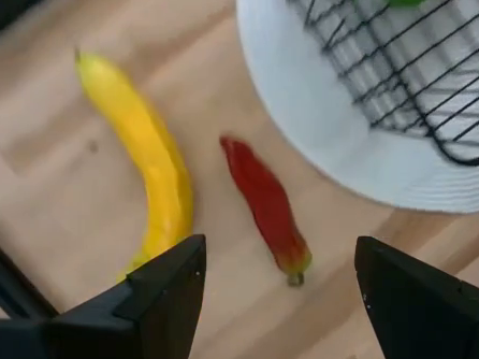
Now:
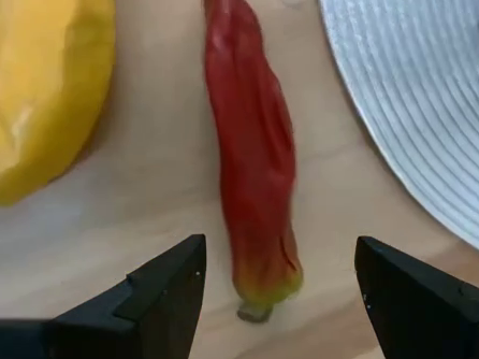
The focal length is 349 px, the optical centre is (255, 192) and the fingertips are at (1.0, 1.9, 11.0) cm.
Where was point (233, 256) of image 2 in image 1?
[273, 255]
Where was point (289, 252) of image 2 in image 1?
[299, 244]
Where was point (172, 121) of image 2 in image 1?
[225, 200]
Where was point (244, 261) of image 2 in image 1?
[279, 255]
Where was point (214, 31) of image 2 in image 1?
[231, 160]
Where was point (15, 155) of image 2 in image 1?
[167, 238]
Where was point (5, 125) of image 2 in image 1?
[161, 228]
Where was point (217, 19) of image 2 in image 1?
[229, 153]
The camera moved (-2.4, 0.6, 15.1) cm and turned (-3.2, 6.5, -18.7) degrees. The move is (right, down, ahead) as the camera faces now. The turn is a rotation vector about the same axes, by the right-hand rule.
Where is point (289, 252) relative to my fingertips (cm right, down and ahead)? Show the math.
Same point in image 1: (299, 244)
Lens distortion: small
Corrected for the turn = (299, 244) rotated by (3.2, -6.5, 18.7) degrees = (244, 229)
Parallax in x = 244 - 289 = -45 px
Pixels from centre = 244 - 255 = -11 px
Depth = (focal length * move right - pixels from centre * move ahead) / parallax = (349 * (-2.4) - (-11) * 15.1) / (-45) = (-837.6 - (-166.1)) / (-45) = -671.5 / (-45) = 14.9 cm
Right of the camera = (x - centre x) * depth / focal length = (289 - 255) * 14.9 / 349 = 1.5 cm
Down from the camera = (y - centre y) * depth / focal length = (252 - 192) * 14.9 / 349 = 2.6 cm
Offset = (right, down, depth) - fingertips = (1.5, 2.6, 14.9) - (1.0, 1.9, 11.0) = (0.5, 0.7, 3.9) cm
Between the fingers? no
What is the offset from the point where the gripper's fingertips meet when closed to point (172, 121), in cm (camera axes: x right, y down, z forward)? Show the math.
Same point in image 1: (225, 200)
Lens distortion: small
Corrected for the turn = (225, 200) rotated by (3.2, -6.5, 18.7) degrees = (187, 164)
Parallax in y = 164 - 121 = 43 px
Pixels from centre = 164 - 192 = -28 px
Depth = (focal length * move down - pixels from centre * move ahead) / parallax = (349 * 0.6 - (-28) * 15.1) / 43 = (209.4 - (-422.8)) / 43 = 632.2 / 43 = 14.7 cm
Right of the camera = (x - centre x) * depth / focal length = (172 - 255) * 14.7 / 349 = -3.5 cm
Down from the camera = (y - centre y) * depth / focal length = (121 - 192) * 14.7 / 349 = -3.0 cm
Offset = (right, down, depth) - fingertips = (-3.5, -3.0, 14.7) - (1.0, 1.9, 11.0) = (-4.5, -4.9, 3.7) cm
Between the fingers? no
